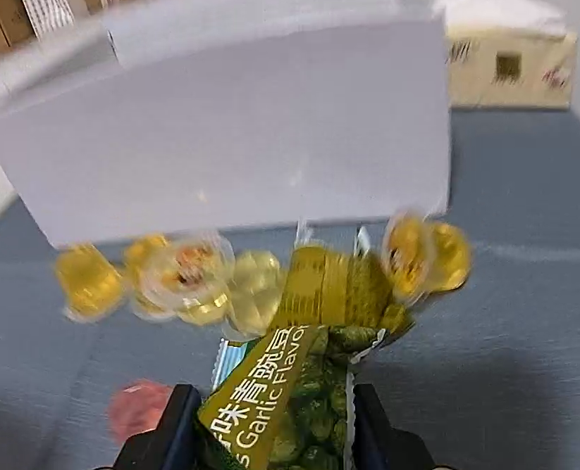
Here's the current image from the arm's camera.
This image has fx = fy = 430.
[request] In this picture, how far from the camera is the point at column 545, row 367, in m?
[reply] 0.159 metres
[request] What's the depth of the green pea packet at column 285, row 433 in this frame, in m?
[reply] 0.091 metres
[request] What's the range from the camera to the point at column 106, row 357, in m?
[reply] 0.208 metres
